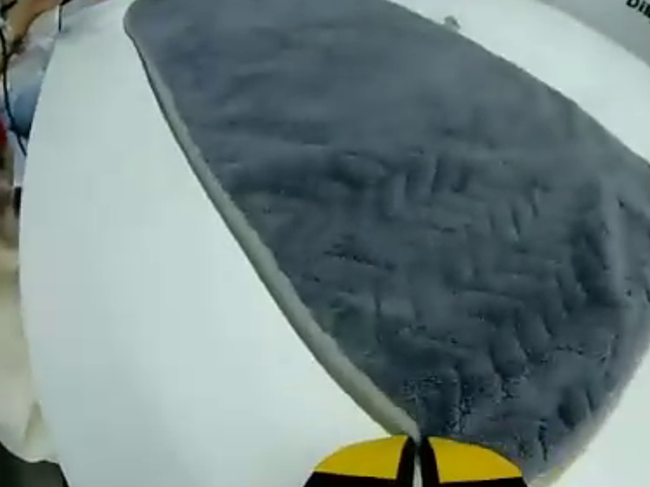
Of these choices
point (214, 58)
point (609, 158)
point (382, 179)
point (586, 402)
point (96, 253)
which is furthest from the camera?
point (214, 58)

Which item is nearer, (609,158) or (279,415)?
(279,415)

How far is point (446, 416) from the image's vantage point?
0.374 feet

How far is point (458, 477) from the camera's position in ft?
0.243

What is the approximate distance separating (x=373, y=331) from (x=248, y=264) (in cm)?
6.0

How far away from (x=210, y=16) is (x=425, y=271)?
40.0 centimetres

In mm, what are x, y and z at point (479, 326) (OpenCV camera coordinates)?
(62, 34, 137)

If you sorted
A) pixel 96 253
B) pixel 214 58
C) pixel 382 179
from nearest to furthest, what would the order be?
pixel 96 253, pixel 382 179, pixel 214 58

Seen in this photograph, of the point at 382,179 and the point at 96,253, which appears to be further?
the point at 382,179

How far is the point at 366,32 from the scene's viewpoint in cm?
33.2

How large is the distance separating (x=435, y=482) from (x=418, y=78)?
277 millimetres

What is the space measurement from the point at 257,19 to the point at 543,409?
0.425 metres

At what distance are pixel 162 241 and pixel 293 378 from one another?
89mm

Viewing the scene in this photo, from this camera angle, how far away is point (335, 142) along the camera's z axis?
8.17 inches

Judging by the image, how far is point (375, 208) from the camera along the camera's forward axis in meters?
0.176

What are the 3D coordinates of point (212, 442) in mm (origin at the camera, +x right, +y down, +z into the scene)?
(-42, 66, 108)

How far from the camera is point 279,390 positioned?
12.1cm

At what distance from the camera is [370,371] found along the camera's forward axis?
0.126m

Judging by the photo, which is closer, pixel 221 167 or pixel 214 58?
pixel 221 167

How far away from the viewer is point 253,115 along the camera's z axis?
226mm

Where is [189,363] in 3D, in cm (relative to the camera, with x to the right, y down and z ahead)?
(-5.3, 4.3, 12.6)

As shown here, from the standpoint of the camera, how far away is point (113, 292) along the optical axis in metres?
0.143

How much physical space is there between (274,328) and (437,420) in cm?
6.9
